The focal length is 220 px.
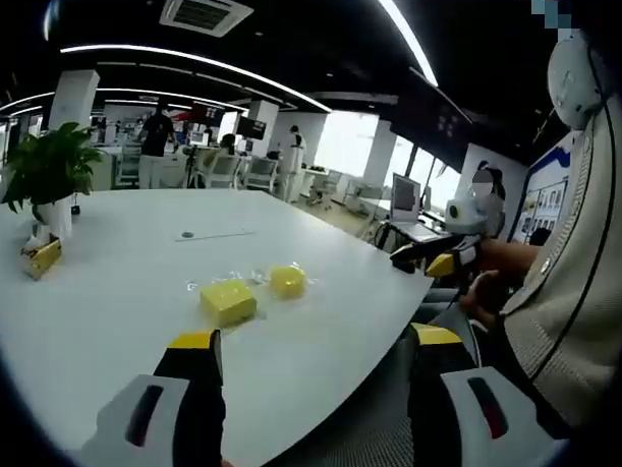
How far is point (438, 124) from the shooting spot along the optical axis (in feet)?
2.733

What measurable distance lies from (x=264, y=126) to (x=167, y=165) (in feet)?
6.361

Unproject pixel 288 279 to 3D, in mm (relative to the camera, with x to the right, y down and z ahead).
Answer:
(-50, 102, 474)

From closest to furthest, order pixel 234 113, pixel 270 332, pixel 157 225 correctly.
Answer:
pixel 270 332
pixel 157 225
pixel 234 113

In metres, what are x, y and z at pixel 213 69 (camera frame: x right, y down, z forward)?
(-2.363, -3.902, 3.637)

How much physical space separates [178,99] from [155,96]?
86.5 cm

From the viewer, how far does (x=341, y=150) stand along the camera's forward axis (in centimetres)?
536.7

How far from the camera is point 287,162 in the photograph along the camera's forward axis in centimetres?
358.4

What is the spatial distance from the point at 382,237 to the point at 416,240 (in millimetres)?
331

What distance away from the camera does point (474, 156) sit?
3.279 m

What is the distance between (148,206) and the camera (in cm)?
69.9

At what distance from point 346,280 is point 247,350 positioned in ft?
1.227

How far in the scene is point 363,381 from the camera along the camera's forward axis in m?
0.300

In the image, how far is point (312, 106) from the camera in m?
5.658

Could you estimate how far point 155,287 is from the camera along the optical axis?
35.0 cm

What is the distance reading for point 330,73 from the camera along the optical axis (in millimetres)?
2884

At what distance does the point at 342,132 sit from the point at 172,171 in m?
4.357

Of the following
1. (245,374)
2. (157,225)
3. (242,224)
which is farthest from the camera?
(242,224)

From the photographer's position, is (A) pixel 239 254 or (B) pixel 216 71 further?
(B) pixel 216 71

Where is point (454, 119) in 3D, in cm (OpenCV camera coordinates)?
(77.0, -61.1, 84.6)

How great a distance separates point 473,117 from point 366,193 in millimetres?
2935

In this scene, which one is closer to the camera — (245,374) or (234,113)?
(245,374)

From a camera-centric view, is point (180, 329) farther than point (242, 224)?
No
